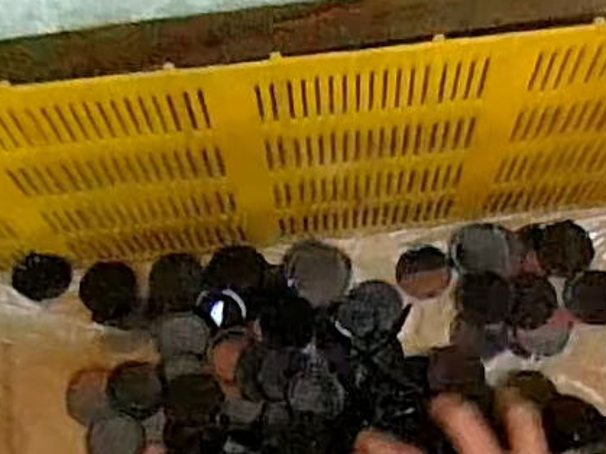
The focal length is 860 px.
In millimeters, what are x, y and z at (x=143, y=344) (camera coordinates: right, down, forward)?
(-97, 73, 528)

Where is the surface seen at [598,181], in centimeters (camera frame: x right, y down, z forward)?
(17.6, -2.7, 51.4)

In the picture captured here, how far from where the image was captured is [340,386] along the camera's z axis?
1.702 ft

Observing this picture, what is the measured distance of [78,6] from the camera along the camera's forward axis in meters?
0.346

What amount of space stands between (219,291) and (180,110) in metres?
0.169

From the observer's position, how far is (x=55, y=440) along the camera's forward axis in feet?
1.695

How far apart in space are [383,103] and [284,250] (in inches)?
6.32

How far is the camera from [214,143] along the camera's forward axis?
0.423 meters

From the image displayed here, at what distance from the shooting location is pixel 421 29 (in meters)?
0.526

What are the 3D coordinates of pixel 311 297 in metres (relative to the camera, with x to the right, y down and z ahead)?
(0.006, 0.044, 0.530)

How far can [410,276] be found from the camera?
0.542m

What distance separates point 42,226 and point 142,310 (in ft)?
0.274

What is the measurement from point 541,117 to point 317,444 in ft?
0.742

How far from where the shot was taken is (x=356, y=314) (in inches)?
20.99

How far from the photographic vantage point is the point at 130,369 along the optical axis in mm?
524

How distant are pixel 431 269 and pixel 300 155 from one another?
145 mm

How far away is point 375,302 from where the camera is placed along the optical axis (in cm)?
53.6

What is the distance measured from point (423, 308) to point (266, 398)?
112mm
